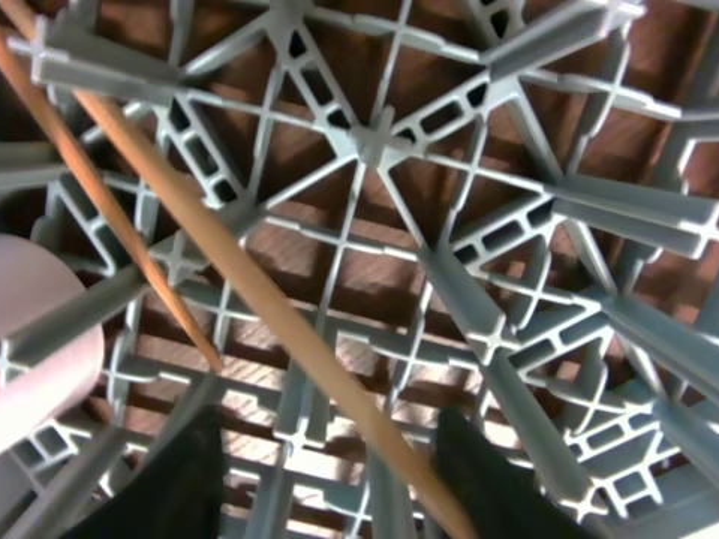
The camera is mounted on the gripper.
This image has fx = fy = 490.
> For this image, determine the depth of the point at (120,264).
7.3 in
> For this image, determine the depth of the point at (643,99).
6.5 in
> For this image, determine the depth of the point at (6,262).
6.3 in
